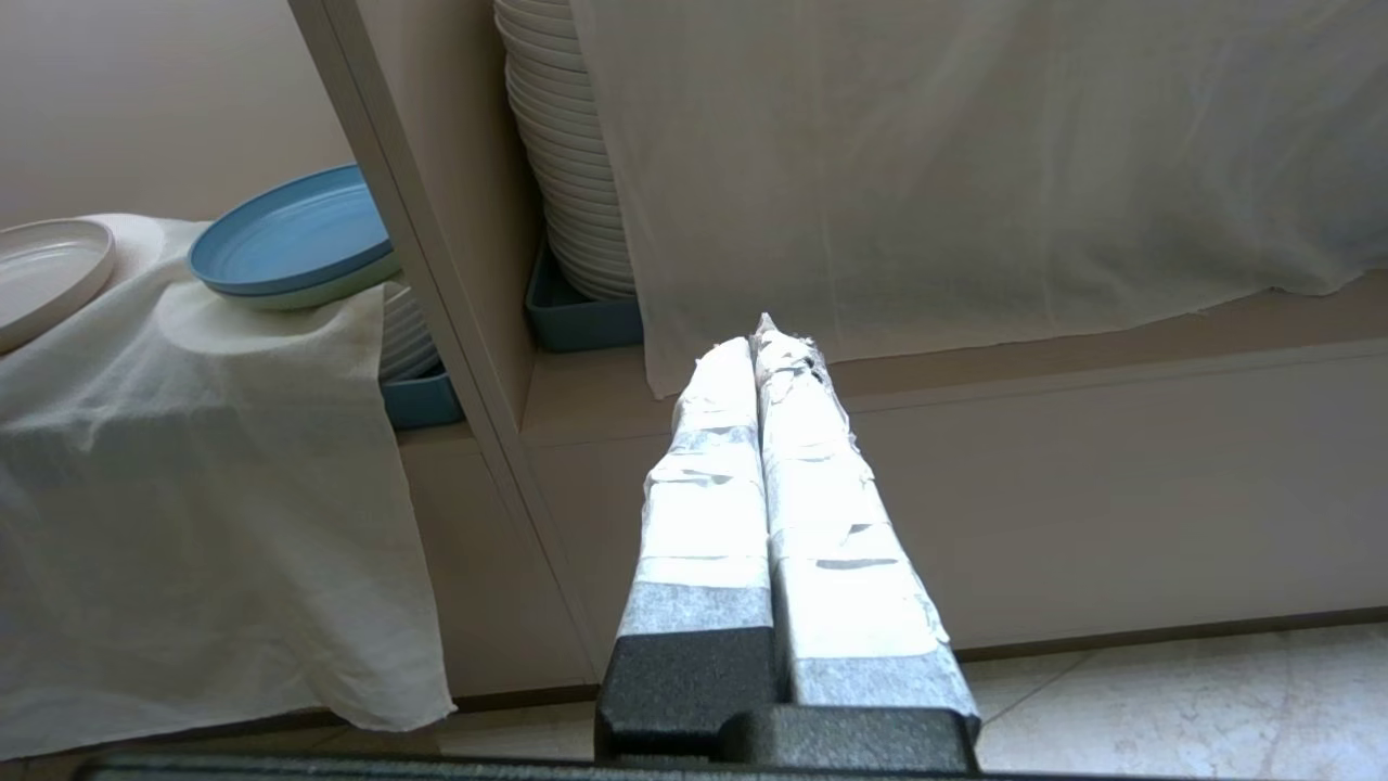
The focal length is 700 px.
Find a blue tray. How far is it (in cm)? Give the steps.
Location: (574, 315)
Edges: (528, 285), (623, 347)
Span in the image = √((623 − 528)² + (347 − 285)²) = 113 px
Actual span ≈ 8.5 cm
Depth = focal length × actual span ÷ span in the image = 700 × 8.5 ÷ 113 = 52.7 cm
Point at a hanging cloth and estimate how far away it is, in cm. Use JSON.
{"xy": [976, 164], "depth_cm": 45.2}
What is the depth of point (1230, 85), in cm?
43.7
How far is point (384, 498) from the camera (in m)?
0.495
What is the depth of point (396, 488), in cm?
49.3
